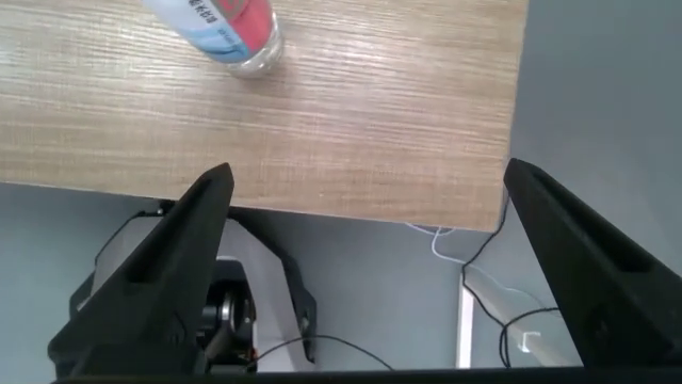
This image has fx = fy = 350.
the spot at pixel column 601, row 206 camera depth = 96 cm
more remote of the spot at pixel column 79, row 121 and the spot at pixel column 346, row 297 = The spot at pixel column 346, row 297
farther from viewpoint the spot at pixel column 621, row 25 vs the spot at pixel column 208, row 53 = The spot at pixel column 621, row 25
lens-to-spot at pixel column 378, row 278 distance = 95 cm
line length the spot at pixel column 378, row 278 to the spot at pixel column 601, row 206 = 65 cm
